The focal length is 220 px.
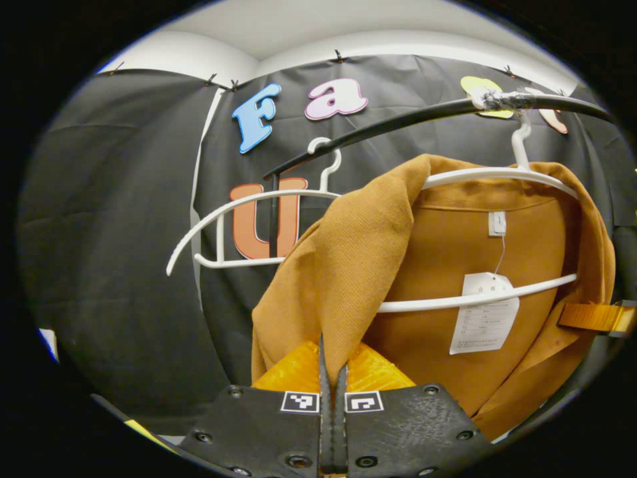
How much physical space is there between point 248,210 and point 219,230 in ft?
1.679

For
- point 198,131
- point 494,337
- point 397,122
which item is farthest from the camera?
point 198,131

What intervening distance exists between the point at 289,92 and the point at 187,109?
456mm

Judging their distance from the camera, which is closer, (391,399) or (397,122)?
(391,399)

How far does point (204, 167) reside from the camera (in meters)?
0.729

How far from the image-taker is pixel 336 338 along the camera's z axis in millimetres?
97

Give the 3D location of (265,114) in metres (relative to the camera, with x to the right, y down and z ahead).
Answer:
(-0.205, -0.522, 0.644)

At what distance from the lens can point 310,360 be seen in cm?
9.6

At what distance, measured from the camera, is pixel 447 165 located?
0.359ft

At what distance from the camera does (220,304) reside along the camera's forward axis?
2.372 feet

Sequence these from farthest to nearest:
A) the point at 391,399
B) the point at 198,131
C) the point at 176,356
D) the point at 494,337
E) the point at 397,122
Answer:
the point at 198,131 > the point at 176,356 > the point at 397,122 > the point at 494,337 > the point at 391,399

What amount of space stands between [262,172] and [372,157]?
36.1 centimetres

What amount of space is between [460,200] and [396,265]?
2.62 inches

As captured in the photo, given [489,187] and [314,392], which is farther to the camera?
[489,187]

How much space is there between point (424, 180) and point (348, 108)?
2.038ft

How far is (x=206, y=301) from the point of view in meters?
0.744

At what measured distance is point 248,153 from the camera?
681 mm

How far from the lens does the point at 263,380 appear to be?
0.246ft

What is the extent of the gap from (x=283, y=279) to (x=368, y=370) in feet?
0.265

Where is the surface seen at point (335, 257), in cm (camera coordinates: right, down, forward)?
(0.8, 1.0, 10.5)

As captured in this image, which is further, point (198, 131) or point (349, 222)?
point (198, 131)

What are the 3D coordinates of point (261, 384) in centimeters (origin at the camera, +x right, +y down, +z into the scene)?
(-2.7, 7.4, 7.2)

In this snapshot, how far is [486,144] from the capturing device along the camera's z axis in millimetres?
399
